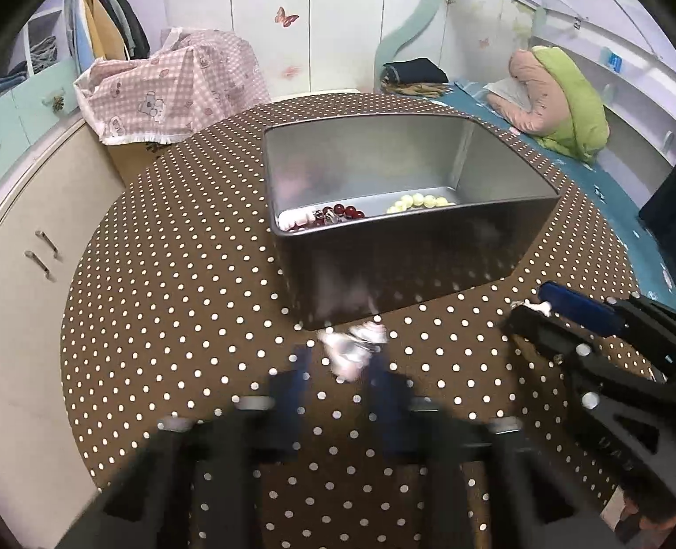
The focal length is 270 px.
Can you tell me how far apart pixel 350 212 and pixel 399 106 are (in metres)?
0.27

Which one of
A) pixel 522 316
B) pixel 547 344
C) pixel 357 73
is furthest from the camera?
pixel 357 73

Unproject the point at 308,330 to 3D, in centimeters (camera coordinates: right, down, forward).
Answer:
(-1.5, 2.9, 13.9)

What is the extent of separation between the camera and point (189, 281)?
0.16 m

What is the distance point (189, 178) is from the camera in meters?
0.23

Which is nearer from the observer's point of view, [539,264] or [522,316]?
[522,316]

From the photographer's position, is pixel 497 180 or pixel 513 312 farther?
pixel 497 180

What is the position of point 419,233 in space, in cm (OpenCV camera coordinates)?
(3.0, -1.6, 9.8)

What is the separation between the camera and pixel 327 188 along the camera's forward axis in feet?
0.60

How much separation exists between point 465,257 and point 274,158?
0.12 metres

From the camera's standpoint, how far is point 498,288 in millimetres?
152

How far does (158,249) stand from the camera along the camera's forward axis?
0.18m

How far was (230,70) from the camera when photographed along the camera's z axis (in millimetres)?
775

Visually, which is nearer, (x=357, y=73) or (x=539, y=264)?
(x=539, y=264)

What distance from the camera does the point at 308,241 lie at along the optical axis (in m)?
0.09

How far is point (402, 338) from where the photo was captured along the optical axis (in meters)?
0.14

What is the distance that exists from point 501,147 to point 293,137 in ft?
0.43

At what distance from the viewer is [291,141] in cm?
14.6

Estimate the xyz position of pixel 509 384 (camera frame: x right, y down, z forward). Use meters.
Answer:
(0.091, 0.058, 0.116)

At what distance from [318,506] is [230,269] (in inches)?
5.65

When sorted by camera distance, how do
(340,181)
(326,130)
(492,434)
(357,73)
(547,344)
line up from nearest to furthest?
1. (492,434)
2. (547,344)
3. (326,130)
4. (340,181)
5. (357,73)

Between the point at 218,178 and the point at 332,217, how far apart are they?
0.427 ft

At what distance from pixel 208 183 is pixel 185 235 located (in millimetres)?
68
